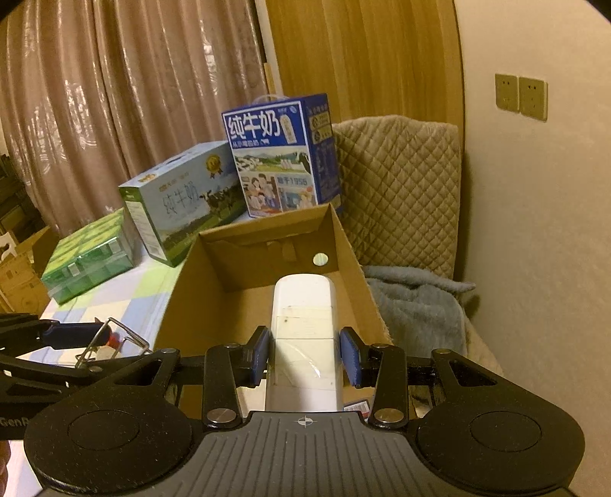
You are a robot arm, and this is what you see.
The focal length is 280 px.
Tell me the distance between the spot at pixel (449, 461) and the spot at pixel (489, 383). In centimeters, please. In the real scene, the spot at pixel (449, 461) and the spot at pixel (489, 383) are separated by 3.5 cm, point to point.
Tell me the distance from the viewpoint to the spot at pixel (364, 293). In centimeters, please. Seen from the camera, the spot at pixel (364, 293) lies at a depth of 28.0 cm.
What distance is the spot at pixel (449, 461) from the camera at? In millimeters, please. The estimated depth of the spot at pixel (449, 461) from the camera is 40 mm.
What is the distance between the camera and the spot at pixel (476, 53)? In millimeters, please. In this image, the depth of the spot at pixel (476, 53) is roughly 486 mm.
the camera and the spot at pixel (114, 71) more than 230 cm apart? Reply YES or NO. NO
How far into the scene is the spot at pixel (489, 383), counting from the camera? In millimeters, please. In this image, the depth of the spot at pixel (489, 383) is roughly 64 mm.
